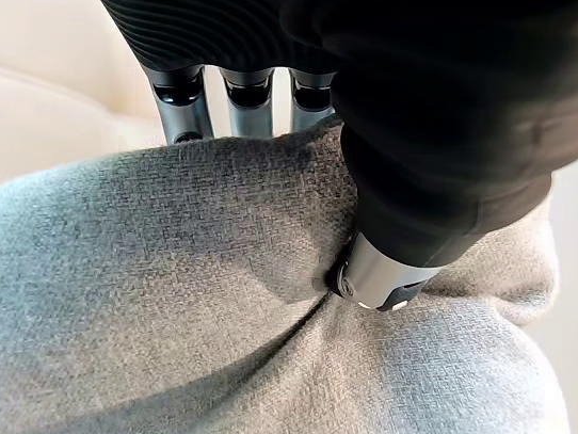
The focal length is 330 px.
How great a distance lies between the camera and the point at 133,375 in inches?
3.26

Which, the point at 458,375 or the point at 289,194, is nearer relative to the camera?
the point at 289,194

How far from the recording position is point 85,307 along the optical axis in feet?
0.26

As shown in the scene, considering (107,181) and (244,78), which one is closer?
(107,181)

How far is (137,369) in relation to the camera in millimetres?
82

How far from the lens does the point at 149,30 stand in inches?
3.12

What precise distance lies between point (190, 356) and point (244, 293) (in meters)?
0.02

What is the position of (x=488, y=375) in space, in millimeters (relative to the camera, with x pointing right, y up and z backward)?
(58, -47, -96)

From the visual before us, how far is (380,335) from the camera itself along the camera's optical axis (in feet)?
0.34

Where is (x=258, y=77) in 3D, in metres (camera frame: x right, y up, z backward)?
(-0.012, 0.053, -0.130)

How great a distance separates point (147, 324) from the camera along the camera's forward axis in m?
0.08

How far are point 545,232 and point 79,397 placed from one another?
0.15 m

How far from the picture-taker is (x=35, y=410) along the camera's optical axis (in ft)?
0.27

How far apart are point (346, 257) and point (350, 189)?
2.0cm

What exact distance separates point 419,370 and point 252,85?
116 millimetres

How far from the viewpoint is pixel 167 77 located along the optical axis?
106 millimetres

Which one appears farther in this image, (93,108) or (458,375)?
(93,108)

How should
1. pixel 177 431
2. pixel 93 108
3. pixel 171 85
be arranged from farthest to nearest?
pixel 93 108
pixel 171 85
pixel 177 431

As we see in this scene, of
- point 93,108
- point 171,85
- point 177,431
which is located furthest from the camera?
point 93,108

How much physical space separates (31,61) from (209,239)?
1.461ft

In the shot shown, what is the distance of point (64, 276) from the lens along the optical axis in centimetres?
7.9

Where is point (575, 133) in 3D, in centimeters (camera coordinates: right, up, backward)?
(4.2, 1.2, -5.1)

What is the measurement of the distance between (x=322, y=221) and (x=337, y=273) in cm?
2.2
